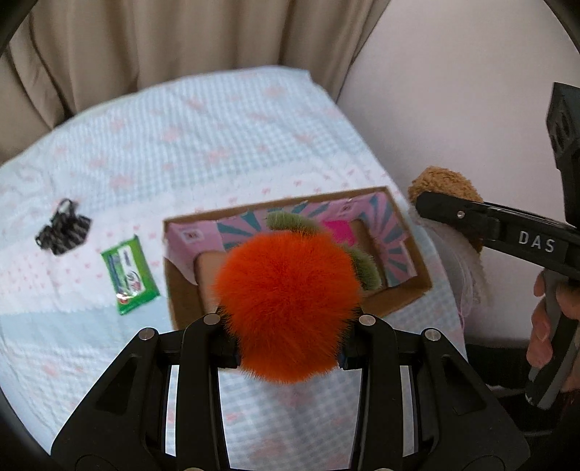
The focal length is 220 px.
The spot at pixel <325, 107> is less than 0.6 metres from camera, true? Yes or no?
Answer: yes
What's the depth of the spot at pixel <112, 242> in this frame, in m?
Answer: Approximately 0.294 metres.
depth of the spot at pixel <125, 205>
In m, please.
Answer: Estimated at 0.324 metres.
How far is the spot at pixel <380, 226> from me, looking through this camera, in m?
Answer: The spot at pixel <380, 226> sits about 0.329 metres away.
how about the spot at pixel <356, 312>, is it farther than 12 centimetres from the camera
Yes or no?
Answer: no
